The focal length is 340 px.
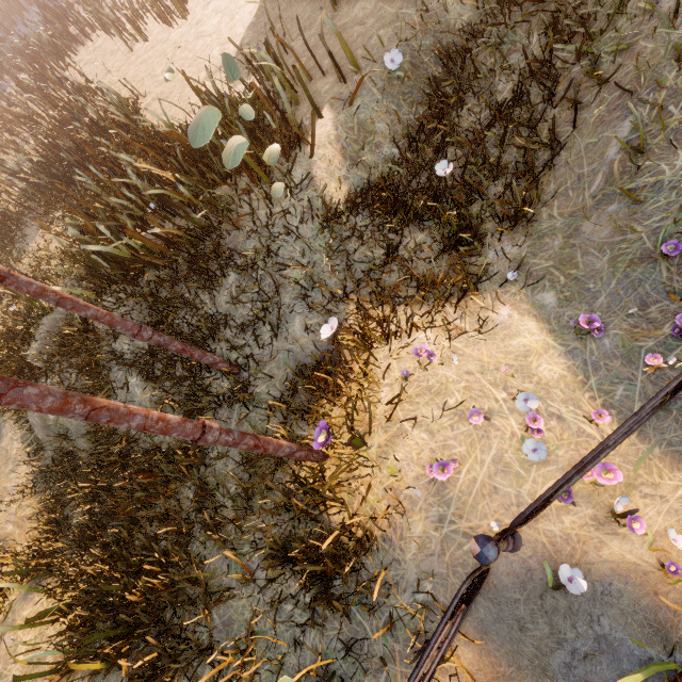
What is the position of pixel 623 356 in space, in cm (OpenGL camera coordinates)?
(263, -14, -317)

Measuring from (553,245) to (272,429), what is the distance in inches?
168

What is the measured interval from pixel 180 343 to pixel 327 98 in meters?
4.69

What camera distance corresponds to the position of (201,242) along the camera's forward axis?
5629mm

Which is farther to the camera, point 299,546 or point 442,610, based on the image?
point 299,546

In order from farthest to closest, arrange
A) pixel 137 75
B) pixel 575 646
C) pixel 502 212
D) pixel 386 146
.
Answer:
pixel 137 75
pixel 386 146
pixel 502 212
pixel 575 646

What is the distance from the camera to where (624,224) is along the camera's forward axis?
321 cm

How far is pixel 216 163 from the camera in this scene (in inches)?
229

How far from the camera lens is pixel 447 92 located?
519cm

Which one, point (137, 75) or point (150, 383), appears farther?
point (137, 75)

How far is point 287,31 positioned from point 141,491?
10445 mm

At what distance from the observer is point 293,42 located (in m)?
7.68

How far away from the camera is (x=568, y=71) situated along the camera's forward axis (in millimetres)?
3799

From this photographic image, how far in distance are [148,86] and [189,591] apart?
14.1 metres

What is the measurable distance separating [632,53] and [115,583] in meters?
9.10

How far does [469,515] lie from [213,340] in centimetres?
440

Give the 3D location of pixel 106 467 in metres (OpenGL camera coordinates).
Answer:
(-4.67, -2.51, -6.78)

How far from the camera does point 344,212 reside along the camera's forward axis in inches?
192

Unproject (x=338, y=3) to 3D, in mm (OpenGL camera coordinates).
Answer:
(-56, 7047, -7125)

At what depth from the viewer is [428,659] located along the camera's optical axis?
2.20 m

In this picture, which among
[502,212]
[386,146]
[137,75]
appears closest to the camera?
[502,212]

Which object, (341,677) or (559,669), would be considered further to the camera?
(341,677)

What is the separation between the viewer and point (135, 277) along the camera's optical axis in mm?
6262
